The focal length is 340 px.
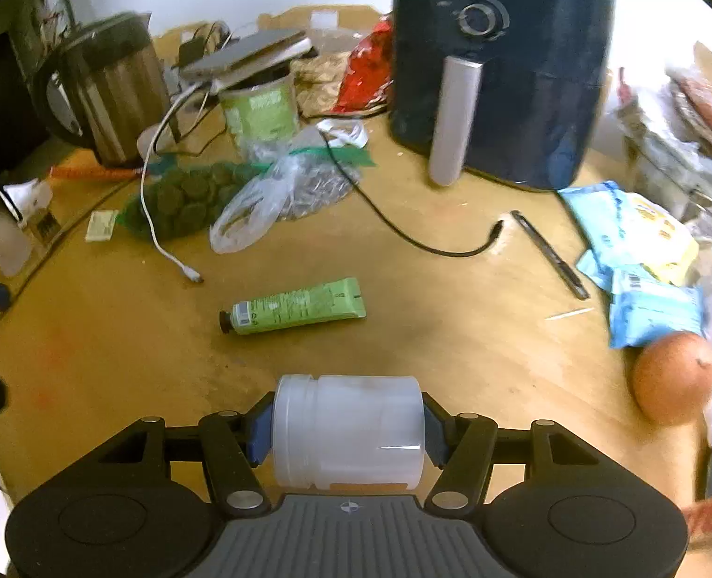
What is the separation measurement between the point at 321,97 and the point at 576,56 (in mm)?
409

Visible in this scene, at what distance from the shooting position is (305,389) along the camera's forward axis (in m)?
0.126

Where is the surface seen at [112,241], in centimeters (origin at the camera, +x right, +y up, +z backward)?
(-29.9, 6.5, -35.3)

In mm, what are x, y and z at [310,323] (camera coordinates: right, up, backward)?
(-36, -27, -271)

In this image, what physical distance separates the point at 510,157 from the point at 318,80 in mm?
382

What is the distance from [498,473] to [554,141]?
12.87 inches

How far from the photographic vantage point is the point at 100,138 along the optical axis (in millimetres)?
414

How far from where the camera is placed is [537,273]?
11.63 inches

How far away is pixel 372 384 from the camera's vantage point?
0.130 meters

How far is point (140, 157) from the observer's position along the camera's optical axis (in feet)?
1.495

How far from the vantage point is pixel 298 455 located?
11.2 cm

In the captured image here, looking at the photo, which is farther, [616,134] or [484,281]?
[616,134]

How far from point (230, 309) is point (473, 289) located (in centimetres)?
20.6

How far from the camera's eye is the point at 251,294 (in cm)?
29.2

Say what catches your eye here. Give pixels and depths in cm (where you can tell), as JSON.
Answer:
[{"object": "onion", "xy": [674, 376]}, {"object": "wooden table", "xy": [119, 346], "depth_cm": 26.4}, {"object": "green can", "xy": [261, 113], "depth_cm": 38.0}, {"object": "kettle", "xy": [105, 108], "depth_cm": 38.0}, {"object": "green tube", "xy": [296, 306], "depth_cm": 25.9}, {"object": "dark air fryer", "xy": [502, 85], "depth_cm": 27.9}]

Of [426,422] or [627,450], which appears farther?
[627,450]

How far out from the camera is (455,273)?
29.8cm

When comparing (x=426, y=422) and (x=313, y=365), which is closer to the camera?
(x=426, y=422)
